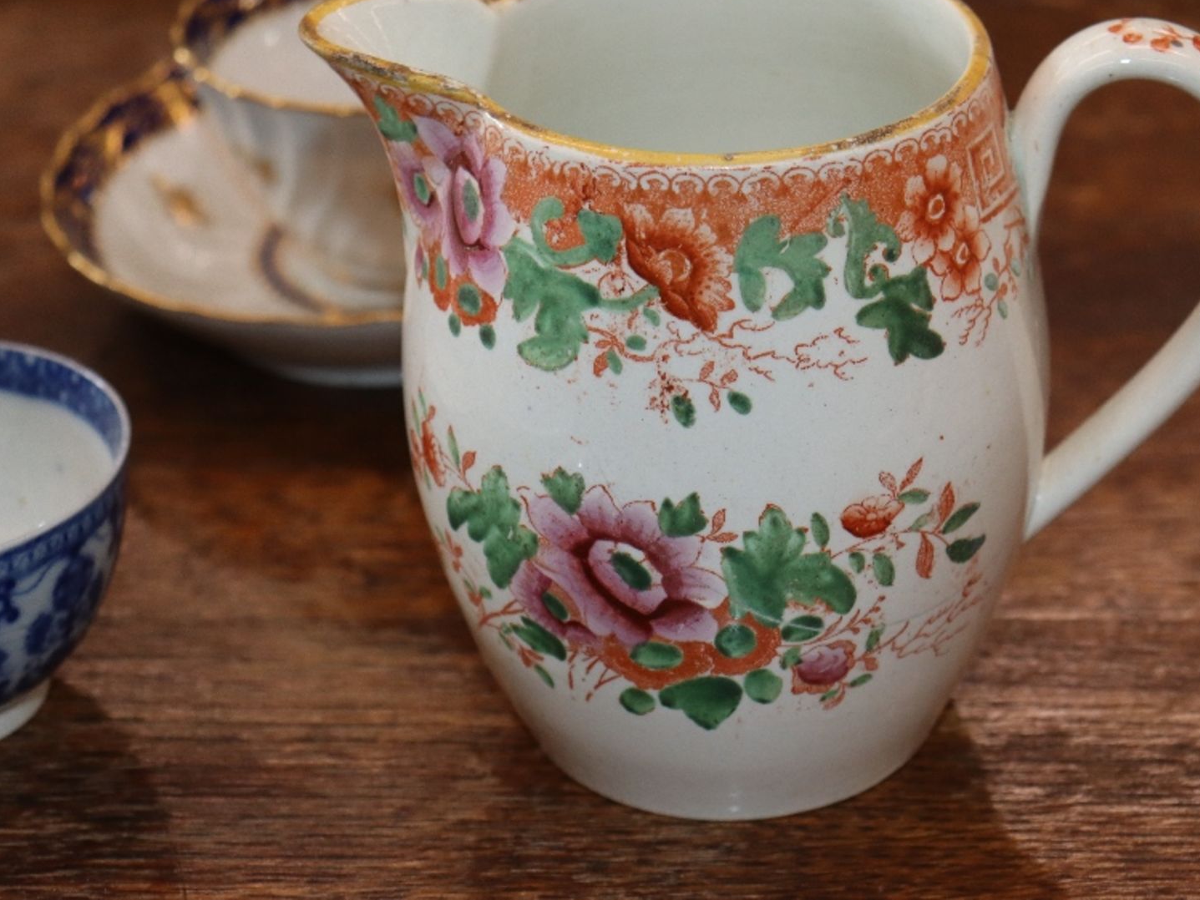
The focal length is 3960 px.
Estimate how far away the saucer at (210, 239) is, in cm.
84.8
